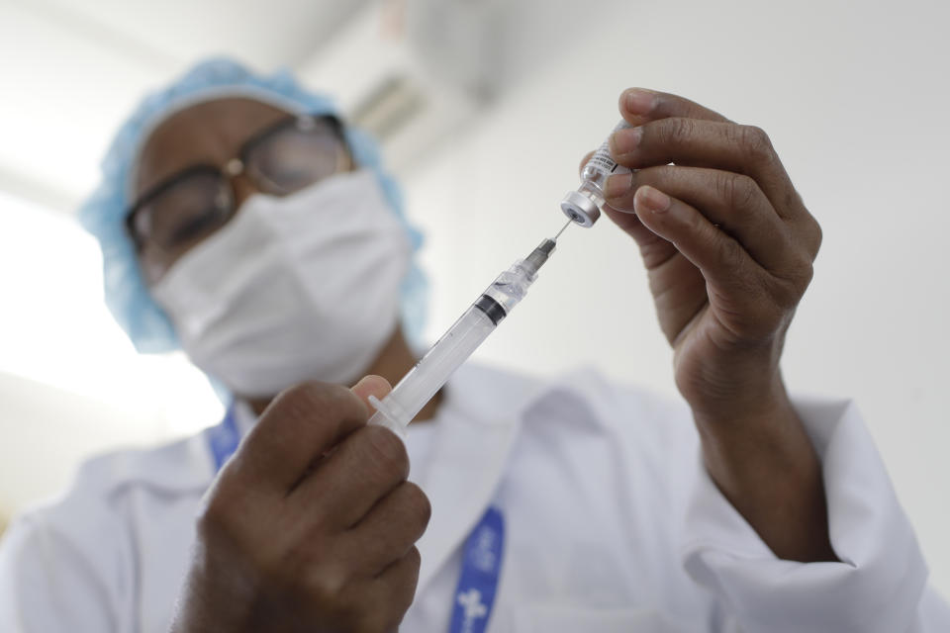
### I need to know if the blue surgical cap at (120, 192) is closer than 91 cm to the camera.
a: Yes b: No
a: Yes

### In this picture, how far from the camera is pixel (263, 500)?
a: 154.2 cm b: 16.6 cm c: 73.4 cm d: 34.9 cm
d: 34.9 cm

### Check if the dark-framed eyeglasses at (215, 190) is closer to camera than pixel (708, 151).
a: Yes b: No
b: No

